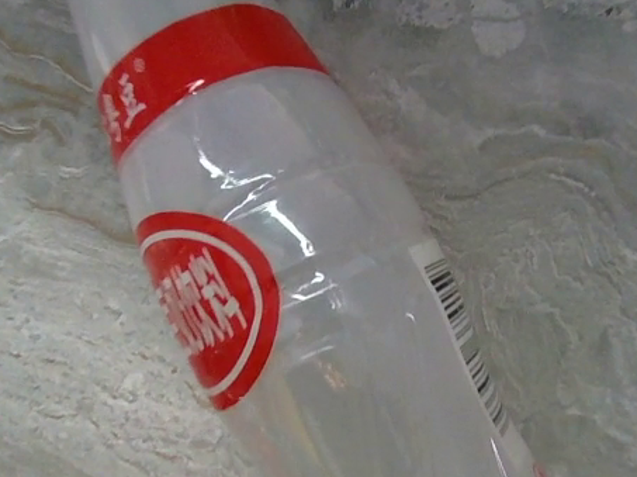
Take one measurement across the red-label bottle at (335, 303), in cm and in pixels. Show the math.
Actual size ≈ 5.1 cm
Opposite edges: (194, 372), (442, 252)
Apparent size = √((442 - 194)² + (372 - 252)²) = 276 px
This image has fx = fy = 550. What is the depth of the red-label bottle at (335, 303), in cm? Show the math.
Distance from the camera = focal length · actual size / apparent size = 550 · 5.1 / 276 = 10.2 cm
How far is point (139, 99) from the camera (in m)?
0.094
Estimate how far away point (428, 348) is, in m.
0.096
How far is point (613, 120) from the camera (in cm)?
12.5
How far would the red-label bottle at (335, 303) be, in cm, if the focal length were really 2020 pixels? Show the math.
Distance from the camera = focal length · actual size / apparent size = 2020 · 5.1 / 276 = 37.3 cm
